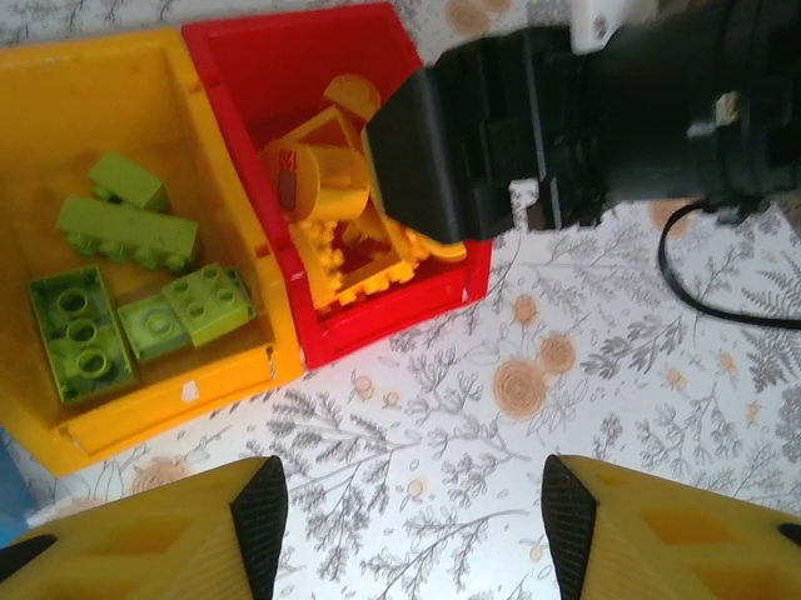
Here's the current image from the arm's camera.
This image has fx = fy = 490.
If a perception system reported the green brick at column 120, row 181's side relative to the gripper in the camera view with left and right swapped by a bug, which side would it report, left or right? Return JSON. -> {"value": "right"}
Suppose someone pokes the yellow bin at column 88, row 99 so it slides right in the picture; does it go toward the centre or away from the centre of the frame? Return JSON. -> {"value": "toward the centre"}
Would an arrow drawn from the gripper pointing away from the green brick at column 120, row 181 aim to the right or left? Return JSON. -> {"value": "right"}
